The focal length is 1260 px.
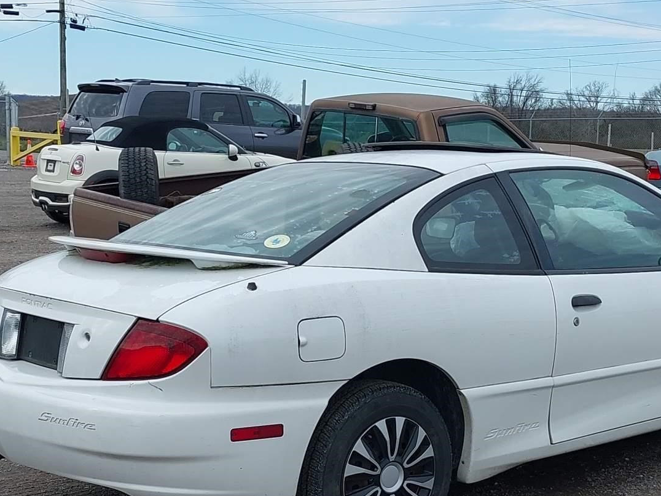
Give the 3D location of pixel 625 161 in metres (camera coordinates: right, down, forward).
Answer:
(2.89, -0.83, 12.34)

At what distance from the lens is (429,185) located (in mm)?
5043

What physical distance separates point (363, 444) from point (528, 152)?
5.97 feet

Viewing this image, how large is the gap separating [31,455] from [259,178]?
1.82m

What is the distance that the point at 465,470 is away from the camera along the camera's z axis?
4.87 meters

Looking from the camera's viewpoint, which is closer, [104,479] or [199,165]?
[104,479]

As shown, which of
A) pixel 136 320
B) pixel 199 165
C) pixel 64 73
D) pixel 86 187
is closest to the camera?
pixel 136 320

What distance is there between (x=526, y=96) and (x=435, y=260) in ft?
110

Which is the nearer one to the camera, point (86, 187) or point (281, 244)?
point (281, 244)

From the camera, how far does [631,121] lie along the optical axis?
37460mm

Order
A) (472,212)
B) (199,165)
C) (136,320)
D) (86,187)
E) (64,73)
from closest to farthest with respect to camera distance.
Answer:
(136,320)
(472,212)
(86,187)
(199,165)
(64,73)

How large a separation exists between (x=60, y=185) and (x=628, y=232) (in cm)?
1112

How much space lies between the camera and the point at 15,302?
4.80 meters

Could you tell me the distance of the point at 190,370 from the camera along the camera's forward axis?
13.7ft

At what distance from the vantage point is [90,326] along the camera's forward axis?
4.41 metres

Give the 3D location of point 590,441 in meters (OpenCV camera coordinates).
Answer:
(1.11, 0.82, 5.27)

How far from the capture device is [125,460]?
421 cm

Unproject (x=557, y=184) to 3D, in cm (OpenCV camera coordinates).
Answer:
(99, -27, 550)

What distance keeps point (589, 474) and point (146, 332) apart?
257 centimetres

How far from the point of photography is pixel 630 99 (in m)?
42.2

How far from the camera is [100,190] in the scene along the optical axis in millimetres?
9444

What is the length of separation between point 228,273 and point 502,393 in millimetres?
1214
